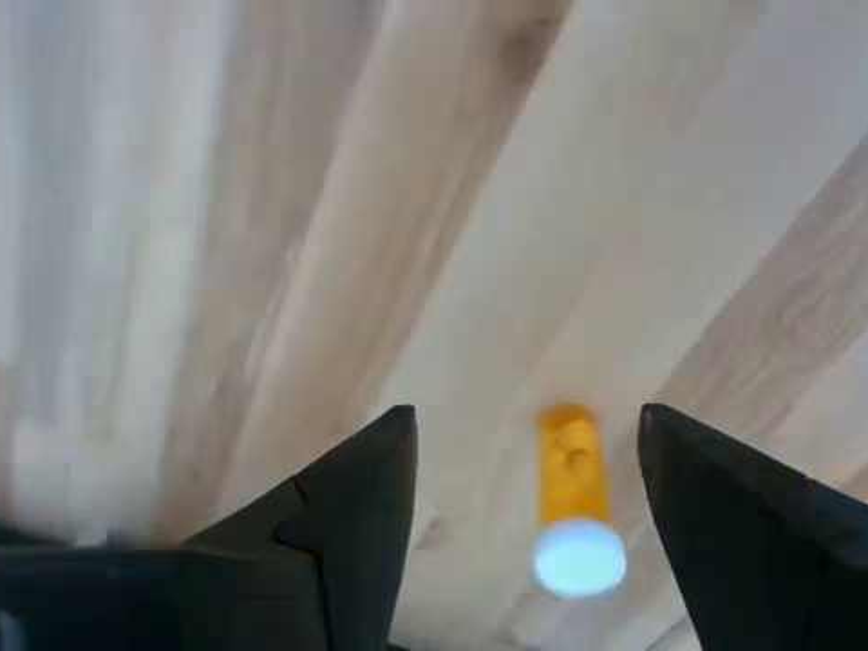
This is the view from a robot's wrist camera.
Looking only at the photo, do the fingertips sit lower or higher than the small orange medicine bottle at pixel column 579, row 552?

higher

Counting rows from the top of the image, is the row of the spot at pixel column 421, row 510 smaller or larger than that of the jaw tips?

larger

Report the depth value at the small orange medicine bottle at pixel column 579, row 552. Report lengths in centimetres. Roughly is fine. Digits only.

17

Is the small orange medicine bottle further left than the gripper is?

no

